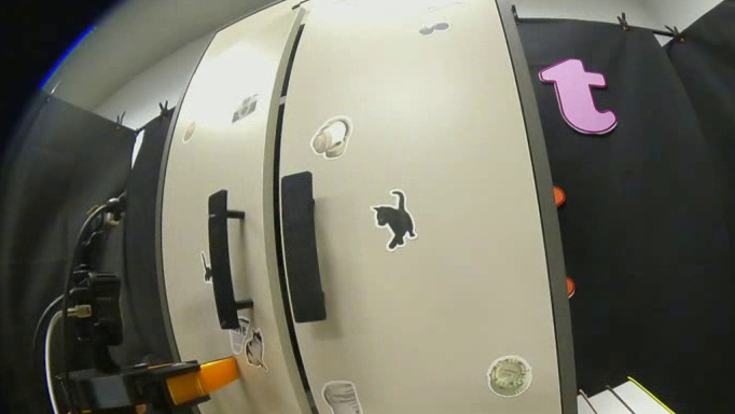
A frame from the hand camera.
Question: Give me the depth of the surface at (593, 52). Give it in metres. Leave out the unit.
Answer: 0.816

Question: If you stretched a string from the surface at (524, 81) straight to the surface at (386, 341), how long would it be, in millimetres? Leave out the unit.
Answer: 321

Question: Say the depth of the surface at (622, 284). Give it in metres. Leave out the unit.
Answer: 0.599

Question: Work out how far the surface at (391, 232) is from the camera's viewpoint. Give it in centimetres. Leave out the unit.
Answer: 30.2

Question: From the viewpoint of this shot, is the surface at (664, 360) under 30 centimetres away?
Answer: Nope.

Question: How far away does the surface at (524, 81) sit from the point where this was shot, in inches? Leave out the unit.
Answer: 12.3

